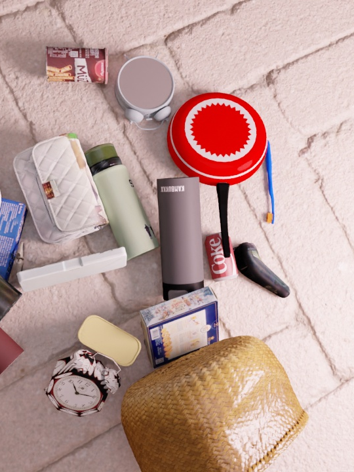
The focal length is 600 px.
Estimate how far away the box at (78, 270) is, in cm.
112.3
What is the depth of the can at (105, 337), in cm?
114.1
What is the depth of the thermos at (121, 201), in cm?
118.8
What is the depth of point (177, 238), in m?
1.129
